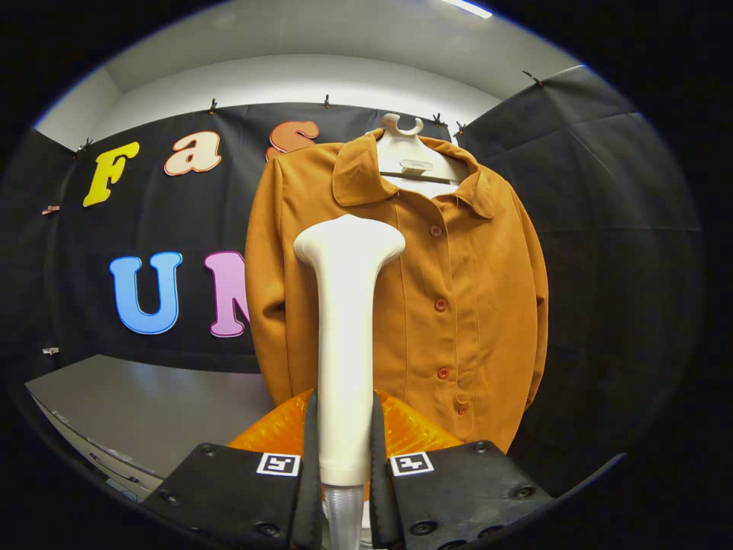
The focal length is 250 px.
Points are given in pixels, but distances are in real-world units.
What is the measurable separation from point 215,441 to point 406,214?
1.225 ft

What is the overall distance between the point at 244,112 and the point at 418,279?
1.04m

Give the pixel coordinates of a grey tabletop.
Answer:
[150,412]

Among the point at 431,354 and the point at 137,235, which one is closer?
the point at 431,354

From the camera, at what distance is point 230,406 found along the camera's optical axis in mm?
252

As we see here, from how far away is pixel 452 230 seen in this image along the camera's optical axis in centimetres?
30.4

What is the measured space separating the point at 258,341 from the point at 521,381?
0.38 meters

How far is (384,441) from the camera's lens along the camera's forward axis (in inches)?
3.09

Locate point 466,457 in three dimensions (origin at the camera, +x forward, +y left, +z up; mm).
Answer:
(57, -36, -70)

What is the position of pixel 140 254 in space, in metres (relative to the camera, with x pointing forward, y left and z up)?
(0.587, 0.763, 0.093)

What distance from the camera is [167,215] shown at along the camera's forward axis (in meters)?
0.63

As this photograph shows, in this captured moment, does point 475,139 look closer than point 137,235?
No

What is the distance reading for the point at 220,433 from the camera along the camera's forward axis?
188 mm

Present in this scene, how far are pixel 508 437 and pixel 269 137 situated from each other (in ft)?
3.95

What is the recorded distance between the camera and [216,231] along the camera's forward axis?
708 millimetres

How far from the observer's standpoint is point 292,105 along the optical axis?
0.80 metres

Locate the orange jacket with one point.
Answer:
[456, 290]

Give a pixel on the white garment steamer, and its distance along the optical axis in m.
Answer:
[347,336], 0.132 m

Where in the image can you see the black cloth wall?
(616, 228)

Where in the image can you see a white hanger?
(406, 156)

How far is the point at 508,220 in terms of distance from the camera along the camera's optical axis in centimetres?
33.0

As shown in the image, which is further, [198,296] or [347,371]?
[198,296]
